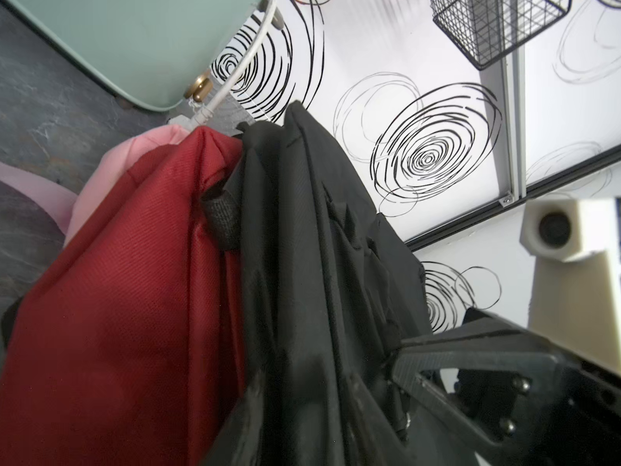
which nearer the spot at pixel <148, 244> vs the spot at pixel <143, 155> ... the spot at pixel <148, 244>
distance camera to the spot at pixel <609, 178> ... 69.9 cm
the spot at pixel <542, 421> distance from lens ... 13.5 cm
depth reading for the spot at pixel <556, 445> ... 13.2 cm
